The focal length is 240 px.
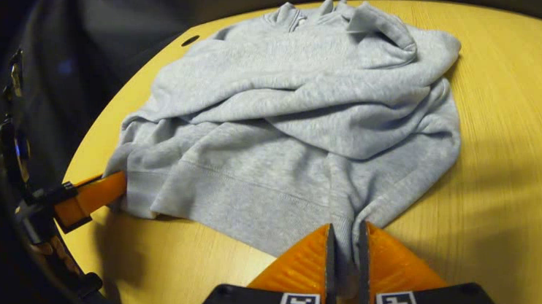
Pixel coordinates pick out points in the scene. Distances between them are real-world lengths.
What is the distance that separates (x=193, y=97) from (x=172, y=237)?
0.153 meters

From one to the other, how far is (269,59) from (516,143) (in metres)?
0.247

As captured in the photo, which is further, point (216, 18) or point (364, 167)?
point (216, 18)

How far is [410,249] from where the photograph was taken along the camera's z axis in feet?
0.362

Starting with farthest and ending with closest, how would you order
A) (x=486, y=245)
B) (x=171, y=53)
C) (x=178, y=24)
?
1. (x=178, y=24)
2. (x=171, y=53)
3. (x=486, y=245)

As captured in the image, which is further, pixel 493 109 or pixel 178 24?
pixel 178 24

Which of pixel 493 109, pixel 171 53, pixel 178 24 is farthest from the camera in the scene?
pixel 178 24

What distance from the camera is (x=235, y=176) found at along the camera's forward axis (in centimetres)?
18.0

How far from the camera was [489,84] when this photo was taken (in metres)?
0.149

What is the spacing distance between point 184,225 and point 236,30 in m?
0.348

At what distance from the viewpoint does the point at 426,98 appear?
14.7cm

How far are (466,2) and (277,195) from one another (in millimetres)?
555

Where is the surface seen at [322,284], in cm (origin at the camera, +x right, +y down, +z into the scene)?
(1.6, 6.3, 8.2)

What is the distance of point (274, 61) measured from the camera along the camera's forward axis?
21.8 cm

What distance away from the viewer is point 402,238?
117 mm

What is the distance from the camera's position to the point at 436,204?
0.119 metres

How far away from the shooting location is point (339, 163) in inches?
5.87

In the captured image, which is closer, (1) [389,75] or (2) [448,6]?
(1) [389,75]

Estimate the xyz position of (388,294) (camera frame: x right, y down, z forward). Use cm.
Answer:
(3.5, 5.9, 6.1)

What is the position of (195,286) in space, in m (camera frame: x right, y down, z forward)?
(-0.070, 0.117, 0.149)

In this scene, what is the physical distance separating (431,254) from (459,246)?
19 mm

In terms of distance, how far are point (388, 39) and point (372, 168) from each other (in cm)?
12.5

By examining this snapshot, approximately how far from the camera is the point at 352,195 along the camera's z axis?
0.135m
